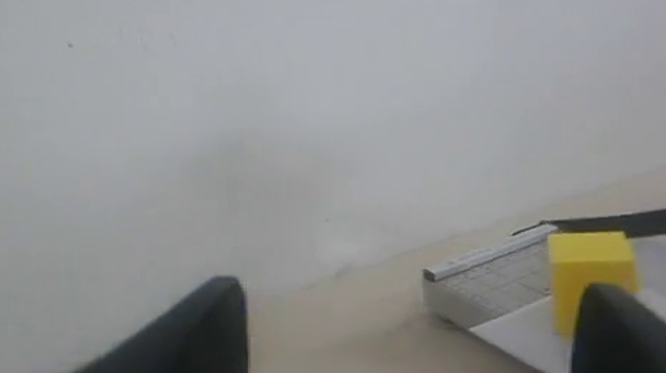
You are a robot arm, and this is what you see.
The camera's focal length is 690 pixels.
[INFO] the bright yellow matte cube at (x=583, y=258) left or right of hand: Right
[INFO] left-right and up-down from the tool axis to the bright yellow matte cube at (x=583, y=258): Right by 132 millimetres; down by 175 millimetres
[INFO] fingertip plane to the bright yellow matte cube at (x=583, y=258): 360 millimetres
